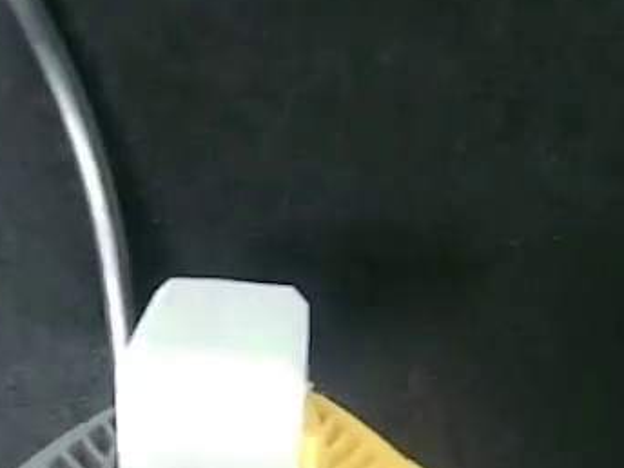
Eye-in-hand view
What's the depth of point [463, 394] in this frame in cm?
13.9 centimeters
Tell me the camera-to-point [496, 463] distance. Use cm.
14.3 centimeters
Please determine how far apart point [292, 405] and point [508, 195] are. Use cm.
5.2 centimeters
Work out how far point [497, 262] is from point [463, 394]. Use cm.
2.3 centimeters
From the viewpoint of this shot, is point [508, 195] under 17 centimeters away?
Yes
